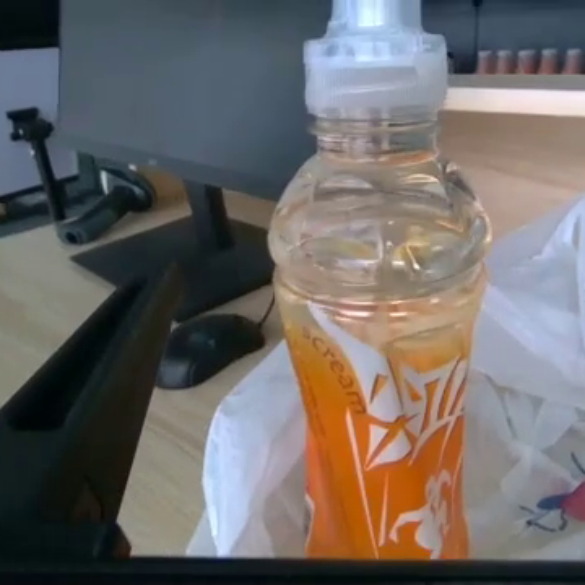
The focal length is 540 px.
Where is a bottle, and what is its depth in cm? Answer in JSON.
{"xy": [379, 226], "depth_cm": 14.2}
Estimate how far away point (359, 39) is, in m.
0.13
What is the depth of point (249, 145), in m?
0.42
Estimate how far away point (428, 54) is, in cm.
13.6
